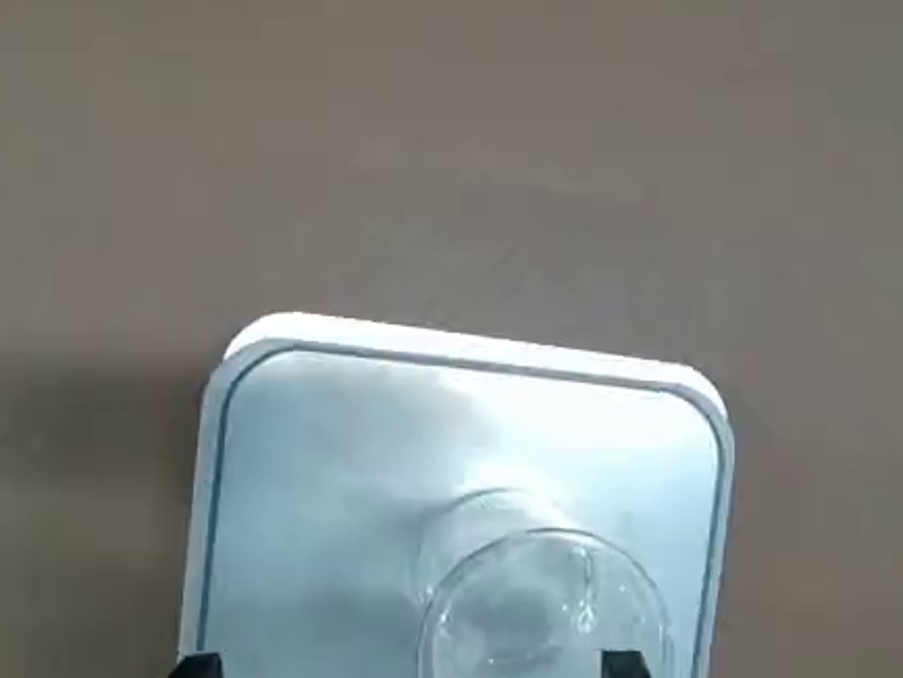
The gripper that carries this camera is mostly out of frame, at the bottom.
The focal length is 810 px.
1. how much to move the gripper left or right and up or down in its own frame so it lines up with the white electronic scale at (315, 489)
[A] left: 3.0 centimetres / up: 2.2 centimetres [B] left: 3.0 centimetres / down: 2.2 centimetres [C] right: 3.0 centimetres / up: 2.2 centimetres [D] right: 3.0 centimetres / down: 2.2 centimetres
A
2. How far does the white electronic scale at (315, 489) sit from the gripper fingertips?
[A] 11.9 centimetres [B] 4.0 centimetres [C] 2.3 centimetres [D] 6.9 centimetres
D
